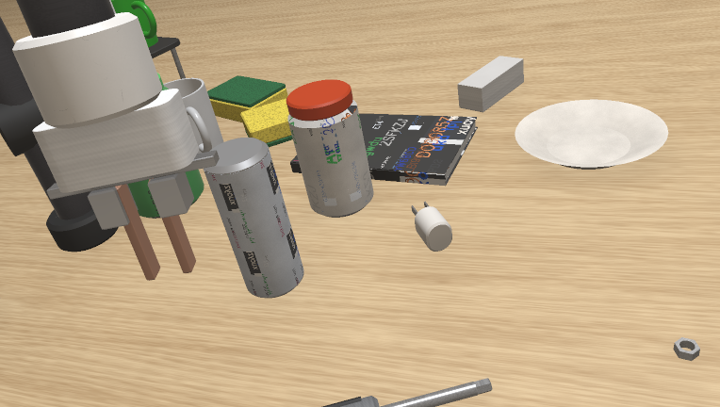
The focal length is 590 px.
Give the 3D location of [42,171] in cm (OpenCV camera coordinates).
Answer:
(-31.8, -3.2, 58.0)

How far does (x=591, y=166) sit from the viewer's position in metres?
0.554

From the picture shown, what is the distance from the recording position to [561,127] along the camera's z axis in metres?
0.653

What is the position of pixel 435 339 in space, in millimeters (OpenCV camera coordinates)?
(56, 101, 437)

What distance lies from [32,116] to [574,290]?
50.7cm

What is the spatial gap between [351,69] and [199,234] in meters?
0.434

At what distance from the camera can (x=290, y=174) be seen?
26.86 inches

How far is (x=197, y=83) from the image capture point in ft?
2.457

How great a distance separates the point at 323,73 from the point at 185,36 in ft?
1.647

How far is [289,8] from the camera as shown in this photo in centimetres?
131.7

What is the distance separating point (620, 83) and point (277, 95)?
1.475 ft

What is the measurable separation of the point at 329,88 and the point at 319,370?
26.0 centimetres

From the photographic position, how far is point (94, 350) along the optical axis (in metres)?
0.490

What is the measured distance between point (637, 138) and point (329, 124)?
1.049 feet

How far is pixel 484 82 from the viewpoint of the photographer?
2.369 feet

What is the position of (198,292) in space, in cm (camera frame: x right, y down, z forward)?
(-14.7, 8.1, 53.0)

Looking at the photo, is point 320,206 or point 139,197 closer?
point 320,206

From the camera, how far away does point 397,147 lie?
66.3 cm

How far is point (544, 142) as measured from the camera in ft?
2.078
